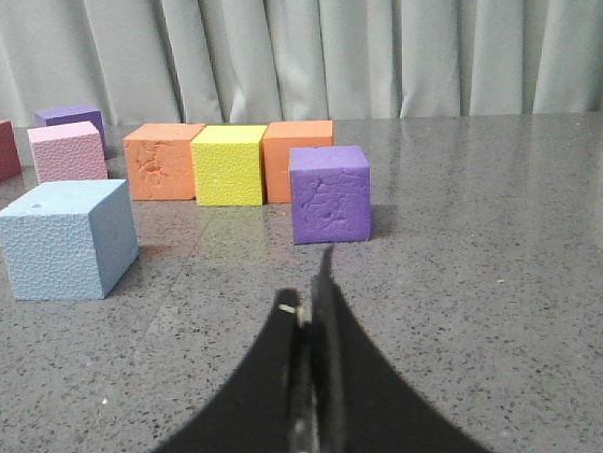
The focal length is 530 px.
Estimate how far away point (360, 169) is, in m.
0.376
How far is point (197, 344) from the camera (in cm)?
28.8
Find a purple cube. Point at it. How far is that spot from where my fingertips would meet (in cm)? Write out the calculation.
Where the fingertips would meet: pixel (313, 327), depth ≈ 11.7 cm
Purple cube: pixel (330, 194), depth ≈ 38.2 cm
Ahead = object depth − fingertip depth = 38.2 − 11.7 = 26.5 cm
Right of the fingertips ≈ 1.9 cm
Down from the fingertips ≈ -2.3 cm
Distance = √(ahead² + right² + down²) = √(26.5² + 1.9² + (-2.3)²) = 26.7 cm
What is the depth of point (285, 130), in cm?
47.8
